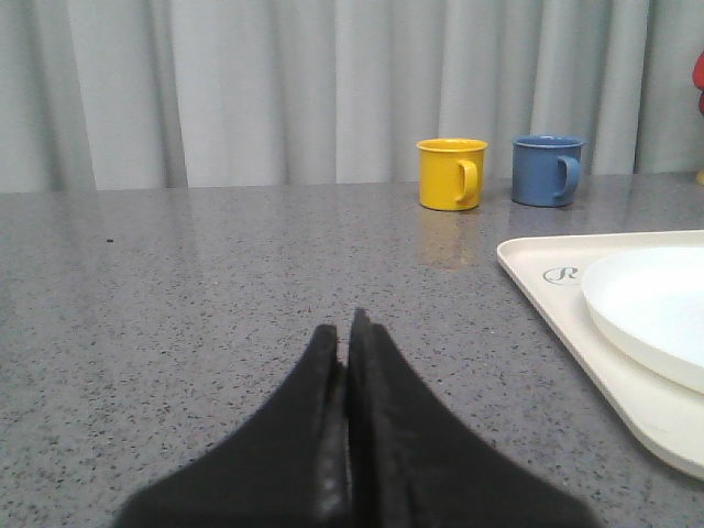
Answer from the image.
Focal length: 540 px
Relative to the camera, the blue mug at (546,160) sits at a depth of 56.1 centimeters.
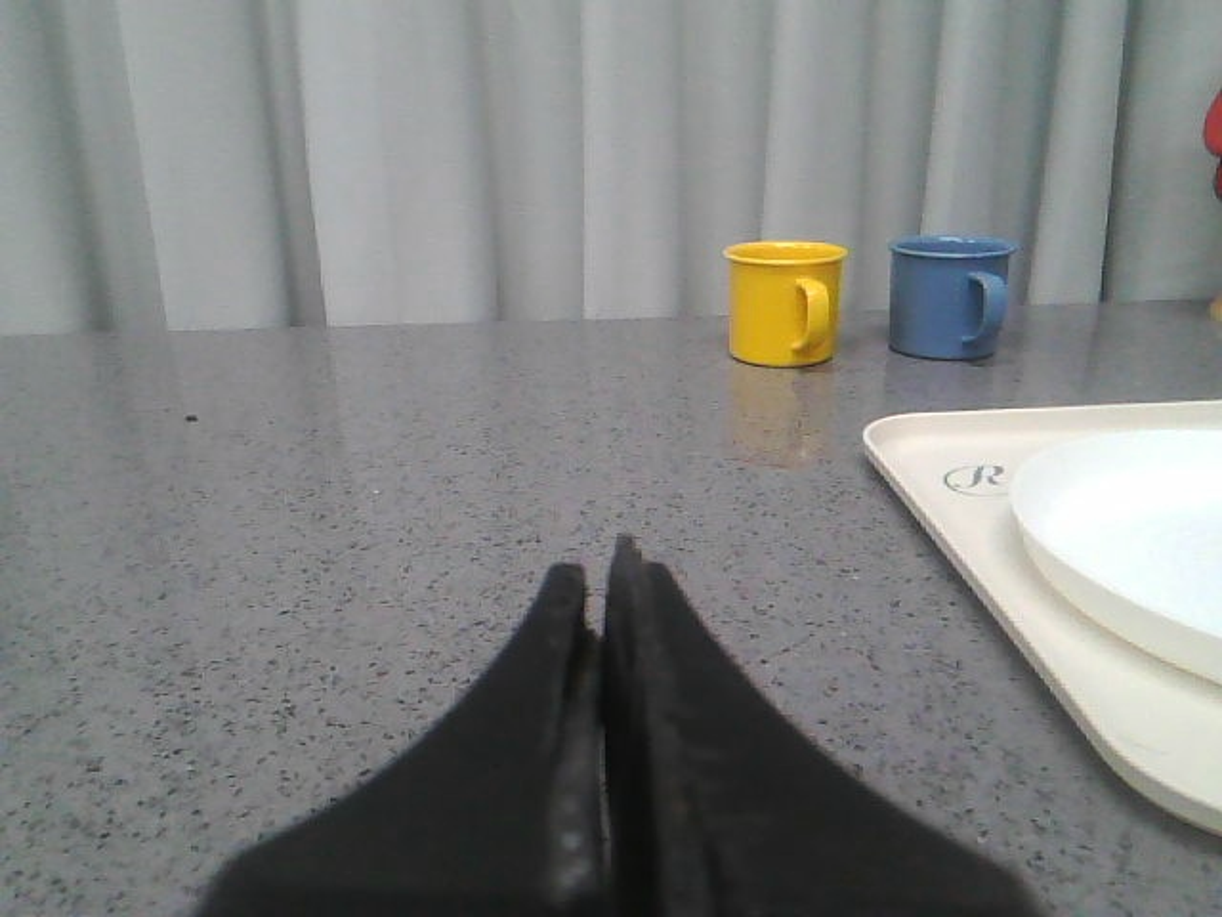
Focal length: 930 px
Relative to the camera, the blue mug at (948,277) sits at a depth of 56.1 centimeters.
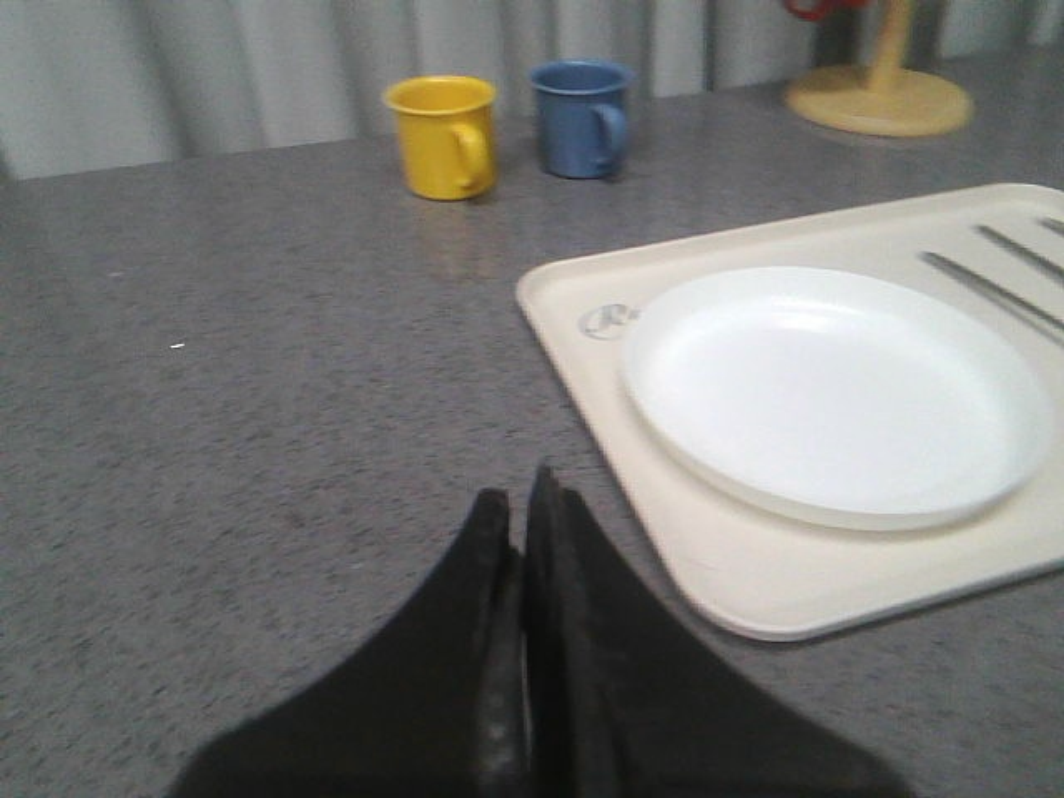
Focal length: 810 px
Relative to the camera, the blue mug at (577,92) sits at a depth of 56.9 centimeters.
